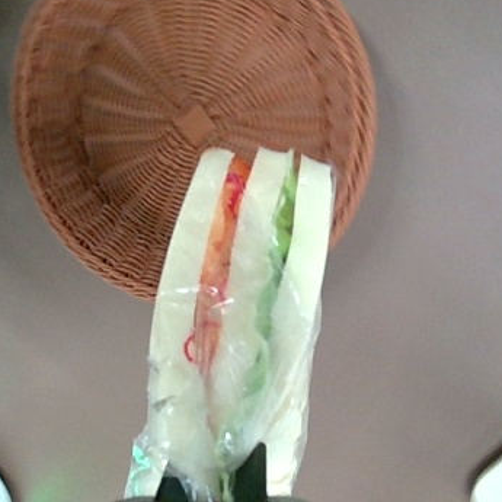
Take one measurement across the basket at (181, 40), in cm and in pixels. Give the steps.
Actual size: about 28.5 cm
Edges: (19, 147), (361, 44)
Size in pixels = sqrt((361 - 19)^2 + (147 - 44)^2) = 357 px
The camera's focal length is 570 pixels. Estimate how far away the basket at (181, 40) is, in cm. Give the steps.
Distance = focal length * actual size / size in pixels = 570 * 28.5 / 357 = 45.5 cm
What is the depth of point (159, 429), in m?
0.14
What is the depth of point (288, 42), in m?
0.44
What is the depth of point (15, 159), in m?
0.53
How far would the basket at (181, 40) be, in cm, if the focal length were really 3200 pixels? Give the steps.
Distance = focal length * actual size / size in pixels = 3200 * 28.5 / 357 = 255.5 cm
